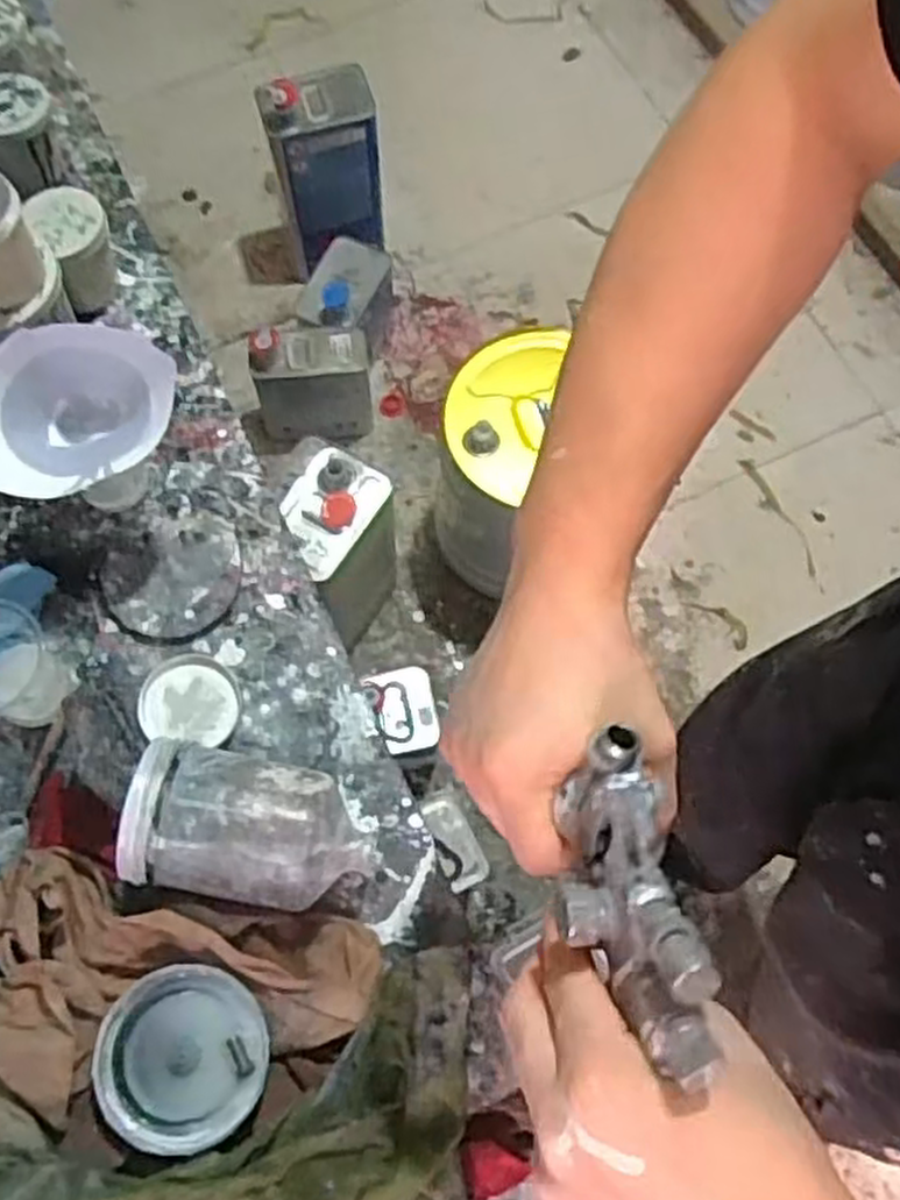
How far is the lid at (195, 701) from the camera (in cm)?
65.0
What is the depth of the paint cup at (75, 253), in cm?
73.5
